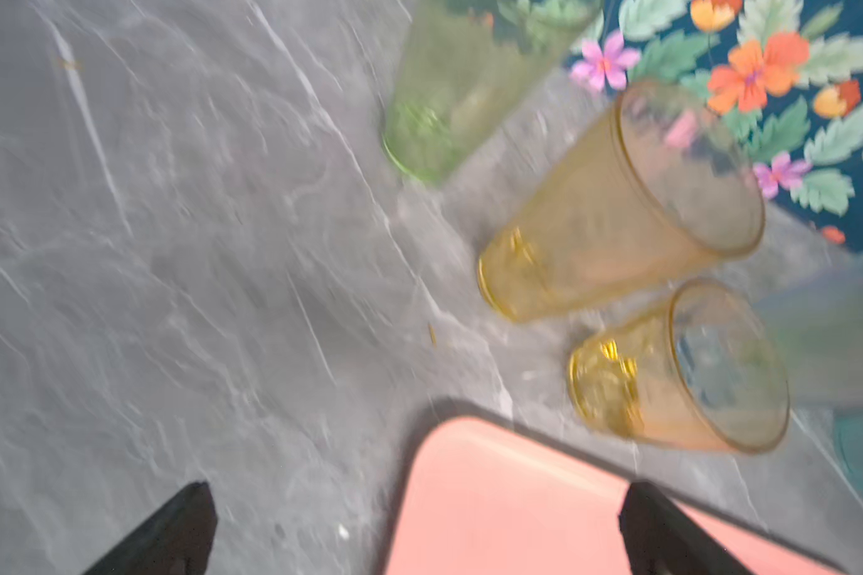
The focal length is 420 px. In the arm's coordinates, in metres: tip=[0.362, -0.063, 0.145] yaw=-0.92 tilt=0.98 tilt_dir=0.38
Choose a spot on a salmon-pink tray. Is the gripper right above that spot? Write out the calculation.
Salmon-pink tray: pixel (507, 562)
Spot straight below the gripper: (313, 502)
Error right in the image: about 0.104 m
Error up in the image: about -0.028 m
Image right, in the arm's axes = (cos(yaw), sin(yaw)) = (cos(-0.92), sin(-0.92)) = (0.606, -0.796)
Image up, in the arm's axes = (-sin(yaw), cos(yaw)) = (0.796, 0.606)
Move = error right * image right + error up * image up = 0.104 * (0.606, -0.796) + (-0.028) * (0.796, 0.606) = (0.041, -0.100) m
Goal = tip + move = (0.362, -0.063) + (0.041, -0.100) = (0.403, -0.163) m
Length of the move = sqrt(0.041^2 + (-0.100)^2) = 0.108 m
Lined up (within 0.02 m)? 0.108 >= 0.02, so no
